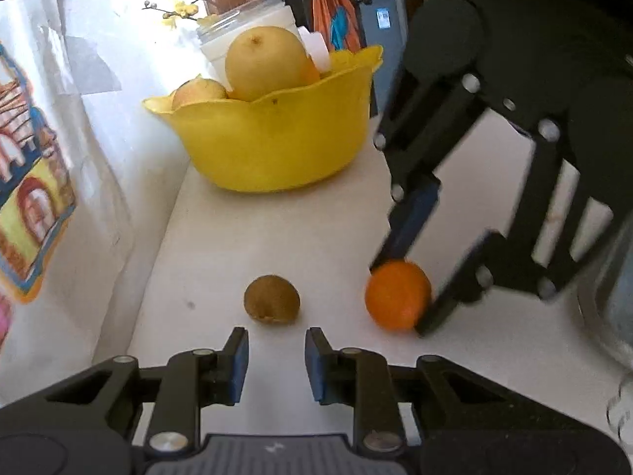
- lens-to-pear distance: 0.204 meters.
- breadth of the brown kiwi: 0.029 meters.
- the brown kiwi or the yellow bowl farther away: The yellow bowl.
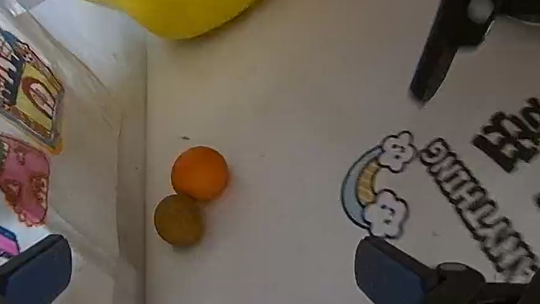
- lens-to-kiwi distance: 0.243 meters.
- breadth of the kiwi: 0.028 meters.
